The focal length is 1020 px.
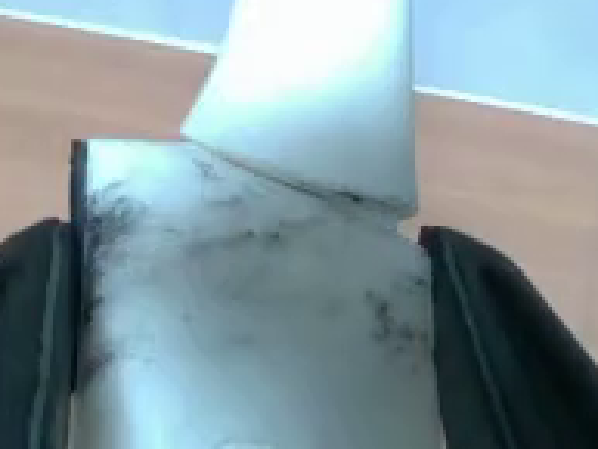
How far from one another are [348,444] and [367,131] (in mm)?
45

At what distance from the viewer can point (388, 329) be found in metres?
0.138

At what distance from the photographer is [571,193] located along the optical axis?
0.646m

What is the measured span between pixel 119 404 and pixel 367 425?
32 mm

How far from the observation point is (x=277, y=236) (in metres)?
0.140

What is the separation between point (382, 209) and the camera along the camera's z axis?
0.148m

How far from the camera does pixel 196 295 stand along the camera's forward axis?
13.4 centimetres

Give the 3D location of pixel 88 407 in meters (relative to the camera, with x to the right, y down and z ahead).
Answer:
(-0.027, 0.024, 0.128)

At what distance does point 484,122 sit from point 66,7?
0.309 meters

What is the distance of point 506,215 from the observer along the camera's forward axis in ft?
2.057

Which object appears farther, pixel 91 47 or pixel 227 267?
pixel 91 47

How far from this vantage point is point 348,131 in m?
0.147

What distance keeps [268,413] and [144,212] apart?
0.032 metres

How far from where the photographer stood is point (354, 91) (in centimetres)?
14.9

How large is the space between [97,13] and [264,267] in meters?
0.636

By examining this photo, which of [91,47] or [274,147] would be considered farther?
[91,47]

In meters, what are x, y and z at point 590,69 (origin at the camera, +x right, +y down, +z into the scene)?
(0.171, -0.092, 0.641)

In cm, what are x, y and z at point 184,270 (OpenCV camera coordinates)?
(-1.6, 0.6, 13.6)

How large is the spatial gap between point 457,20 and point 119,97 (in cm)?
24.0

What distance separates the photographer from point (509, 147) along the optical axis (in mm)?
674
